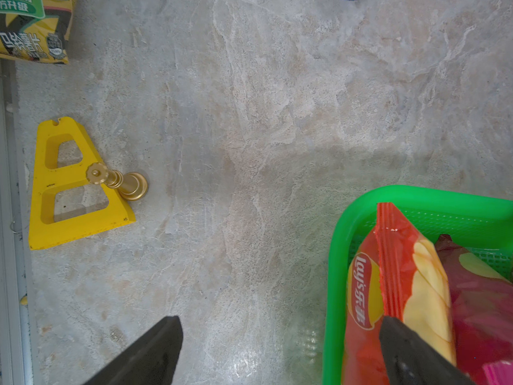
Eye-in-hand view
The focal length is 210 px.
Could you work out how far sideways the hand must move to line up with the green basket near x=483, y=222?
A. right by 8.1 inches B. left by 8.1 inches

A. right by 8.1 inches

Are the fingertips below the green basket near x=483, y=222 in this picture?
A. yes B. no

A. yes

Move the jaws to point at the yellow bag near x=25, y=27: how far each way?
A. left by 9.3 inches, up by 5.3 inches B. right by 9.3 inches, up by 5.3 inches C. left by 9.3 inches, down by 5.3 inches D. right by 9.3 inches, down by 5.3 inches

A. left by 9.3 inches, up by 5.3 inches

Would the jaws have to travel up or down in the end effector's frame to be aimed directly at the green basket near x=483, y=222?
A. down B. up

A. down

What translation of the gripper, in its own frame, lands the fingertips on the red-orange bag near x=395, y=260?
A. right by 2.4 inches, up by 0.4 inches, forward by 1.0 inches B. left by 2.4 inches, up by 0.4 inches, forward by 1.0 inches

A. right by 2.4 inches, up by 0.4 inches, forward by 1.0 inches

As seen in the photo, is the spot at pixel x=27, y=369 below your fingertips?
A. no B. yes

B. yes

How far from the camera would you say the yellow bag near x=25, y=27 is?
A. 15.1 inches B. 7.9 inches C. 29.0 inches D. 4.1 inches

B. 7.9 inches

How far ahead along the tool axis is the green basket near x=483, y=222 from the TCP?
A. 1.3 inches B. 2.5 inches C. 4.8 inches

C. 4.8 inches

